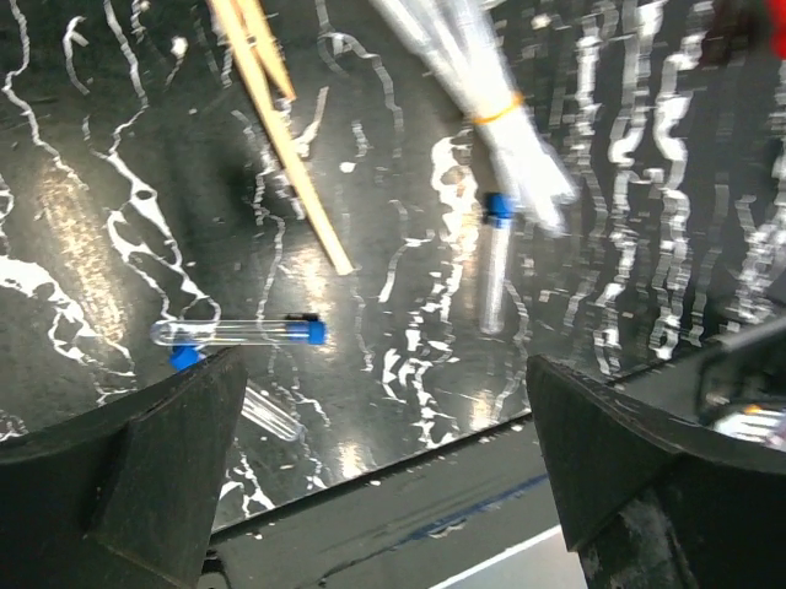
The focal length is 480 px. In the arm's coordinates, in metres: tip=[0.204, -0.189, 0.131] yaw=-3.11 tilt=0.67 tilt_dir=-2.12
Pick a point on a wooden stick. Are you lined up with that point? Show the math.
Wooden stick: at (252, 74)
Spot straight below the gripper: (300, 267)
Error right in the image ≈ -0.020 m
Error up in the image ≈ 0.092 m
Image right, in the arm's axes = (cos(yaw), sin(yaw)) = (cos(-3.11), sin(-3.11)) = (-1.000, -0.032)
Image up, in the arm's axes = (-sin(yaw), cos(yaw)) = (0.032, -1.000)
Move = error right * image right + error up * image up = -0.020 * (-1.000, -0.032) + 0.092 * (0.032, -1.000) = (0.023, -0.091) m
New position = tip + move = (0.204, -0.189) + (0.023, -0.091) = (0.227, -0.280) m
Length of the move = sqrt(0.023^2 + (-0.091)^2) = 0.094 m
Lined up (within 0.02 m)? 0.094 >= 0.02, so no
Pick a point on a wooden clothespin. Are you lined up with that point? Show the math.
Wooden clothespin: at (254, 27)
Spot straight below the gripper: (300, 267)
Error right in the image ≈ -0.018 m
Error up in the image ≈ 0.110 m
Image right, in the arm's axes = (cos(yaw), sin(yaw)) = (cos(-3.11), sin(-3.11)) = (-1.000, -0.032)
Image up, in the arm's axes = (-sin(yaw), cos(yaw)) = (0.032, -1.000)
Move = error right * image right + error up * image up = -0.018 * (-1.000, -0.032) + 0.110 * (0.032, -1.000) = (0.022, -0.109) m
New position = tip + move = (0.204, -0.189) + (0.022, -0.109) = (0.226, -0.298) m
Length of the move = sqrt(0.022^2 + (-0.109)^2) = 0.111 m
Lined up (within 0.02 m)? 0.111 >= 0.02, so no
